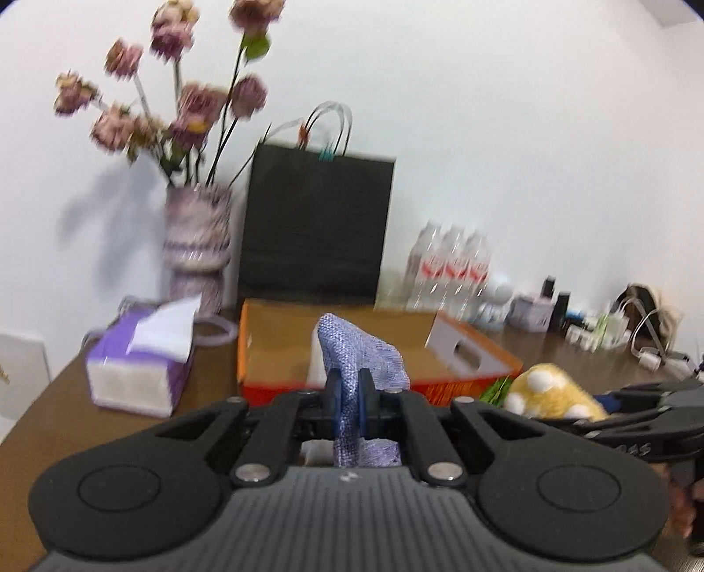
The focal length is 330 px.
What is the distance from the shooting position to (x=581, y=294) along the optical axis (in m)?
0.892

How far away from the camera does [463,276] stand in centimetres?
70.8

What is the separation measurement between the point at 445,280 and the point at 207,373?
522 mm

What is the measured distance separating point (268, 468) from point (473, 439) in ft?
0.168

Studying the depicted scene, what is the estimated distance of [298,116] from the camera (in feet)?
1.937

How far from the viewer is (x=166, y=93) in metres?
0.509

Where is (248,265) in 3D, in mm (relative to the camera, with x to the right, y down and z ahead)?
(-173, -52, 540)

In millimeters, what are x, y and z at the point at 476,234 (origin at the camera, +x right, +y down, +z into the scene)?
(296, -144, 721)

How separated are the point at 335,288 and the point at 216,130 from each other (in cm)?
40.0

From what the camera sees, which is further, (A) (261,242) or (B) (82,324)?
(B) (82,324)

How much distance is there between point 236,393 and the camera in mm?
361

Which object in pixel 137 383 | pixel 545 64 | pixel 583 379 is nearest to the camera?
pixel 137 383

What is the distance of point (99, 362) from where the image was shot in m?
0.253

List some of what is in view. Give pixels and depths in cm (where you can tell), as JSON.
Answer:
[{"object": "open orange cardboard box", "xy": [273, 348], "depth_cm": 48.8}, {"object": "purple tissue pack", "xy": [137, 365], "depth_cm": 26.6}, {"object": "purple cloth drawstring pouch", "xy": [359, 352]}]

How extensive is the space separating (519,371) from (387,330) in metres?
0.237

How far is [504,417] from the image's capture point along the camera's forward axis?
82mm

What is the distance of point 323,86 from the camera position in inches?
22.88

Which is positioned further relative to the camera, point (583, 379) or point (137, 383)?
point (583, 379)
